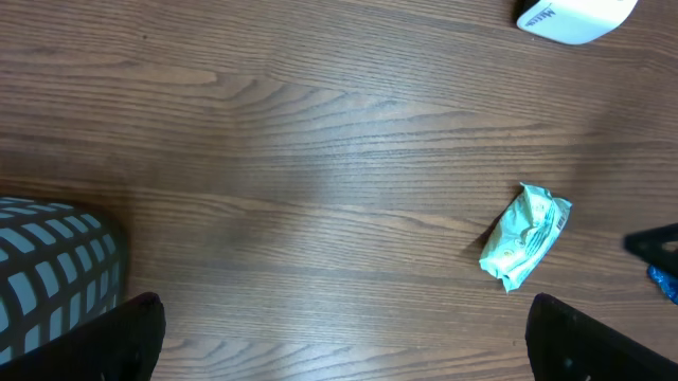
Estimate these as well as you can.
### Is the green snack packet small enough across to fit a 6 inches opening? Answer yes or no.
Yes.

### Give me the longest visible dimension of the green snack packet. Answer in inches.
Roughly 4.4 inches.

